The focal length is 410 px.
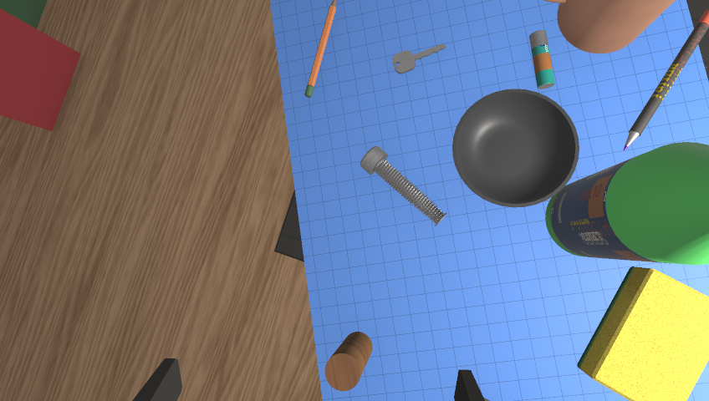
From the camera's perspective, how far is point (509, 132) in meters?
0.37

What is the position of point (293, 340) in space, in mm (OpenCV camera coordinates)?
(-187, 425, 1241)

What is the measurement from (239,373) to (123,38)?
121.5cm

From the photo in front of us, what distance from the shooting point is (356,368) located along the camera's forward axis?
29.8cm

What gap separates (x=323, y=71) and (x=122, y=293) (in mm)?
1268

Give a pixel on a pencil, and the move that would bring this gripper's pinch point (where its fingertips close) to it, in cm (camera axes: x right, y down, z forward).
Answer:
(320, 49), offset (-2.1, -20.8, 26.9)

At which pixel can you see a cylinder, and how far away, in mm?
[349, 362], 300 mm

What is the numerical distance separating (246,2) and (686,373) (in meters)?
1.48

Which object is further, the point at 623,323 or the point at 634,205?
the point at 623,323

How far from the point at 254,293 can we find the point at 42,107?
0.97 metres

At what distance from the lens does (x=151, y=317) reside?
1321 mm

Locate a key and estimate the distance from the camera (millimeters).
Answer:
(410, 58), 392 millimeters

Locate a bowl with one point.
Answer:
[515,148]

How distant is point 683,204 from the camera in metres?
0.19

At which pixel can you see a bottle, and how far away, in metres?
(639, 209), 0.215 metres

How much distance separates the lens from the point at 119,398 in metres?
1.31

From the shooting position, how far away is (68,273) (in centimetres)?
138.5

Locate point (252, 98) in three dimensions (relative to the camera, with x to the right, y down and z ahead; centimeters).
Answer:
(-33.5, -33.5, 134.7)

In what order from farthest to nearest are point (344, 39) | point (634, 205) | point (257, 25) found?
point (257, 25), point (344, 39), point (634, 205)

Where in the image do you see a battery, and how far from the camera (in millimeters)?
[542,59], 362 millimeters

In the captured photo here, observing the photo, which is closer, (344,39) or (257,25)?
(344,39)

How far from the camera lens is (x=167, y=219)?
53.12 inches

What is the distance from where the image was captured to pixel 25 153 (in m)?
1.46
